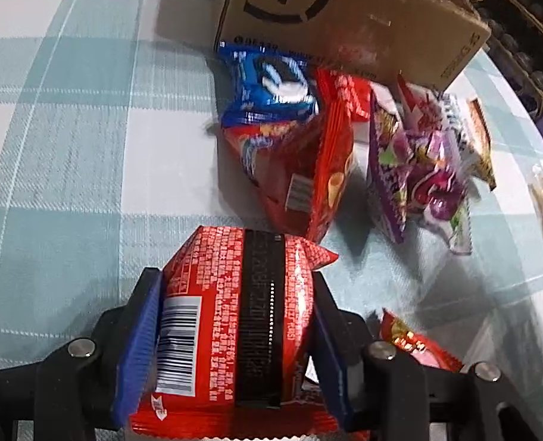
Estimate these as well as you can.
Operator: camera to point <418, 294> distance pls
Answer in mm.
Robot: 214 mm
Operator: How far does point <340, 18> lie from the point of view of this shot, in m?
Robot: 0.226 m
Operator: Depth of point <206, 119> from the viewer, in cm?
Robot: 22.4 cm
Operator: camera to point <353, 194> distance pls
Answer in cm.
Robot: 23.4 cm
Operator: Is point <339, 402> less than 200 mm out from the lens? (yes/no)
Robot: yes
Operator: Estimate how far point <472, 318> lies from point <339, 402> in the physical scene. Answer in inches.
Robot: 7.6 in
